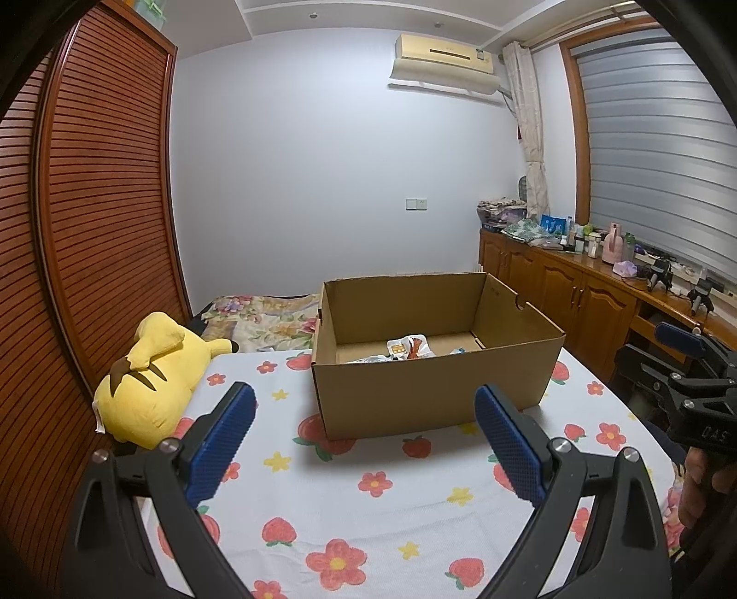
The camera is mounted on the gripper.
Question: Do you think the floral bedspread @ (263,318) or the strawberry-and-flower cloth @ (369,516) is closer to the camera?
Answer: strawberry-and-flower cloth

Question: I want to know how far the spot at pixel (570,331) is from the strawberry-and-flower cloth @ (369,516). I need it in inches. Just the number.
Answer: 63.3

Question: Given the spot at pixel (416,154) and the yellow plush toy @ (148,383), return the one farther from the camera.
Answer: spot at pixel (416,154)

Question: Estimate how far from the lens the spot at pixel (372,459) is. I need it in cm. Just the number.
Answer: 29.3

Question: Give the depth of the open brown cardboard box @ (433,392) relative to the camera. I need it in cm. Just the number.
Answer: 29.4

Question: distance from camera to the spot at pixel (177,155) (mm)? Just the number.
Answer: 1630

